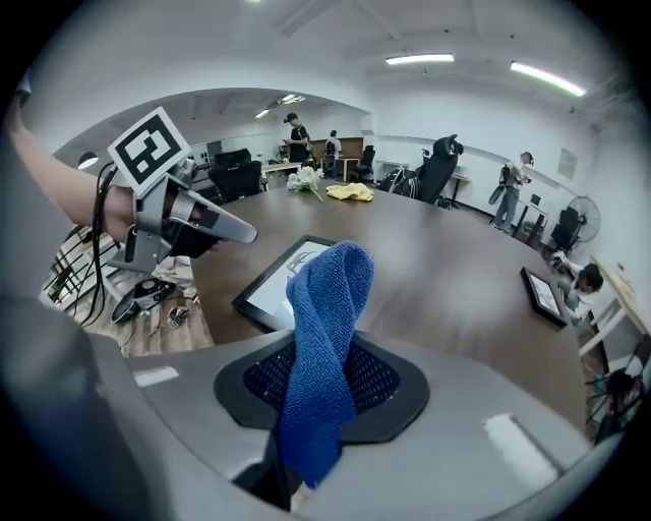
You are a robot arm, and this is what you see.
* **point (299, 364) z-depth:** 72 mm
* **estimated depth of point (354, 143):** 4148 mm
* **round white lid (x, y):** no round white lid visible
* **cloth position in the image:** (327, 335)
